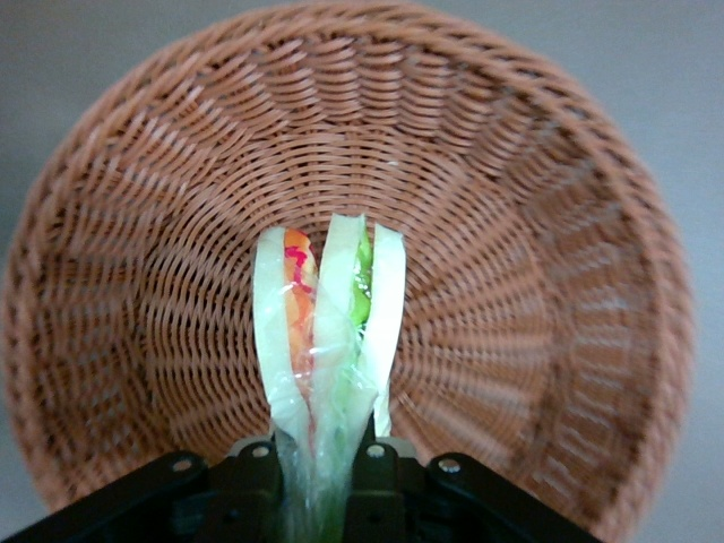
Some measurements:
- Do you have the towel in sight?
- no
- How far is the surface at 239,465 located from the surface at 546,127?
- 16.7 cm
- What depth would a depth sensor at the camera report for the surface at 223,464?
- 12.0 cm
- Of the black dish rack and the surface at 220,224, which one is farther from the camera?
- not in frame
